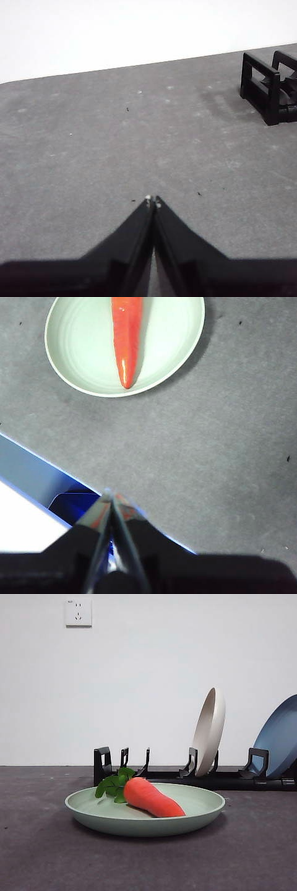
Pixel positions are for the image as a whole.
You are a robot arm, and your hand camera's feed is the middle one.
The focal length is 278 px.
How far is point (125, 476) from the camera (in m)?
0.320
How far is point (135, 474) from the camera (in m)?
0.317
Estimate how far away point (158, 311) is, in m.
0.357
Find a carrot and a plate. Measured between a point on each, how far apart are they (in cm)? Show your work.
Carrot: pixel (126, 334), depth ≈ 33.8 cm
Plate: pixel (83, 353), depth ≈ 36.9 cm
Offset in the image plane ≈ 5.6 cm
Depth offset = 36.9 − 33.8 = 3.1 cm
Straight-line distance = √(offset in the image plane² + depth offset²) = √(5.6² + 3.1²) = 6.4 cm
